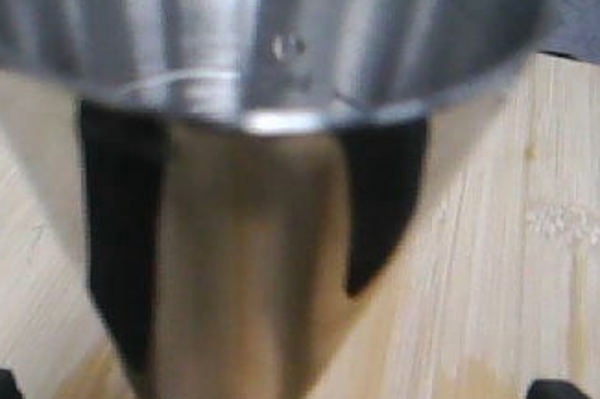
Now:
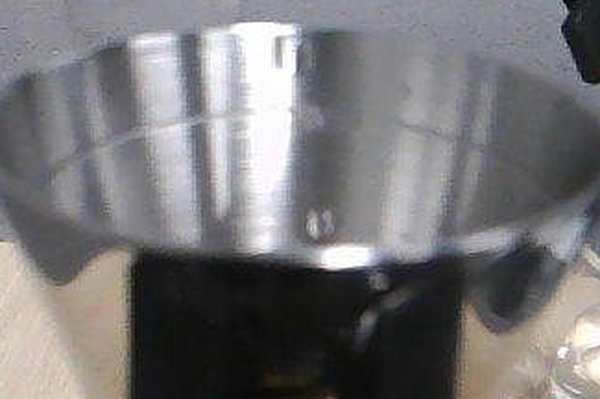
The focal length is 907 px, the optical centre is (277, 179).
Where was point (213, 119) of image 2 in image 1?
moved
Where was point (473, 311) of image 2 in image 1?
on the gripper
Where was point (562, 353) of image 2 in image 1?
out of view
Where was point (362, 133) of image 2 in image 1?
moved
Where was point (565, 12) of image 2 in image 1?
out of view
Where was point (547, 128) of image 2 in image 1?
moved
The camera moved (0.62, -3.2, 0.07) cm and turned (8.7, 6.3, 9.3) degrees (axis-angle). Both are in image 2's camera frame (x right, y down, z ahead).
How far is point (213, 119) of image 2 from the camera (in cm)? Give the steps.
In image 1: it moved, so can't triangulate
Estimated depth ≈ 11.2 cm
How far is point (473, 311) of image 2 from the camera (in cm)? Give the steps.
In image 1: it moves with the camera, so can't triangulate
Estimated depth ≈ 6.2 cm
